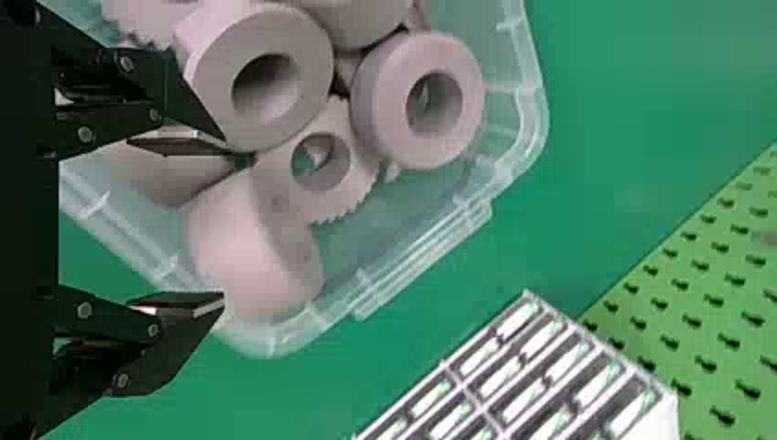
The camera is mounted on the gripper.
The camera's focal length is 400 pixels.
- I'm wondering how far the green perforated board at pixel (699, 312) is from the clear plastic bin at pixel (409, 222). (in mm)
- The direct distance between the clear plastic bin at pixel (409, 222) and the green perforated board at pixel (699, 312) works out to 559 millimeters.
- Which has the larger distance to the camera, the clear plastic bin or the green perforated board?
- Of the clear plastic bin and the green perforated board, the one farther from the camera is the green perforated board.
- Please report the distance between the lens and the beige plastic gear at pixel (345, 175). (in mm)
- The z-distance from the camera to the beige plastic gear at pixel (345, 175) is 336 millimeters.
